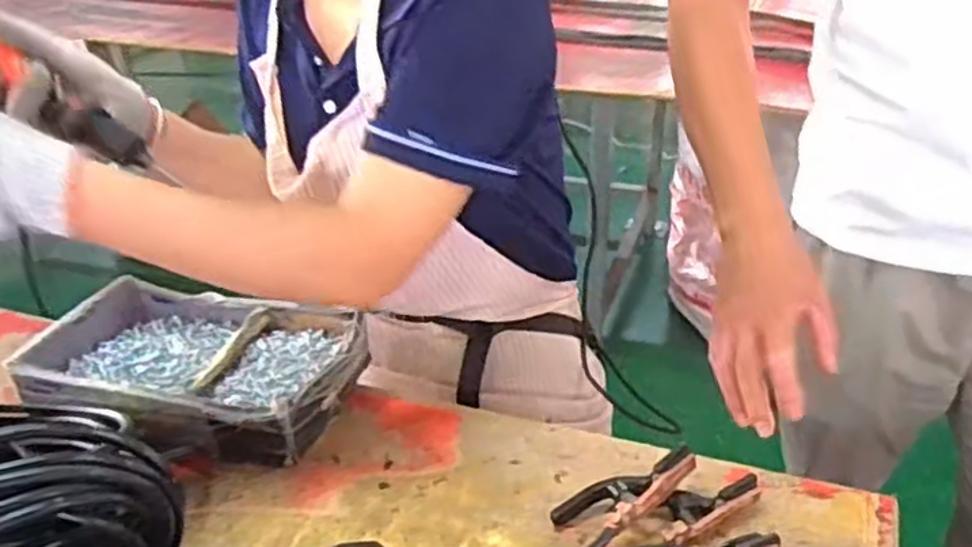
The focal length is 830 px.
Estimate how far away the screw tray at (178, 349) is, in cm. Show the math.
Edge pixels: (16, 351), (340, 408)
Real span: about 30.0 cm
Apparent span = sqrt((340 - 16)^2 + (408 - 351)^2) = 329 px
Distance = focal length * real span / apparent span = 830 * 30.0 / 329 = 75.7 cm
